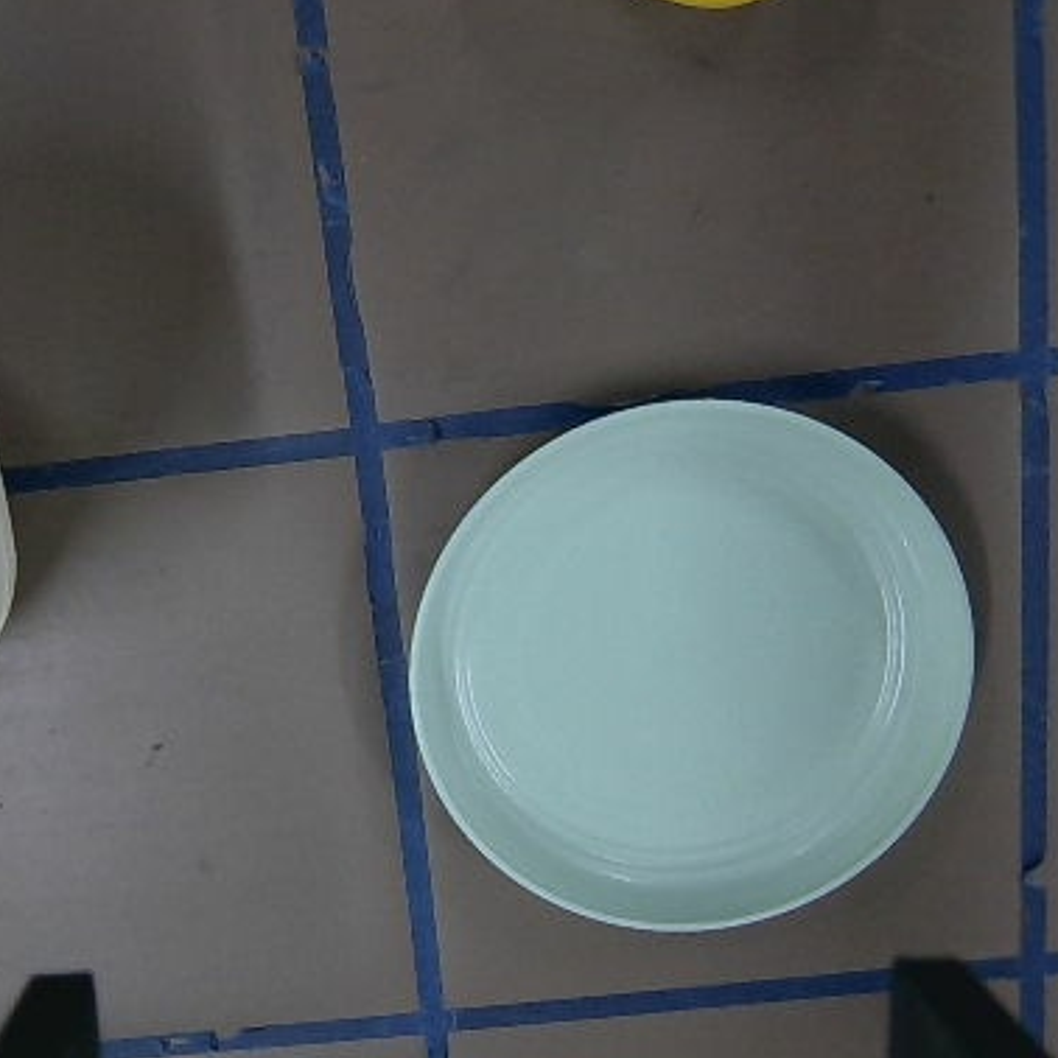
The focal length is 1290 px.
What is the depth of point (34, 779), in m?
0.503
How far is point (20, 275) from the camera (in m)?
0.459
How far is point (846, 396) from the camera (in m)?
0.463
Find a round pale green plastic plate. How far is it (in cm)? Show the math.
Pixel: (692, 670)
Endpoints: (412, 666), (972, 666)
Size in the image = 972 − 412 = 560 px
Physical size ≈ 20.2 cm
Distance from the camera = focal length × physical size / size in the image = 1290 × 20.2 / 560 = 46.5 cm
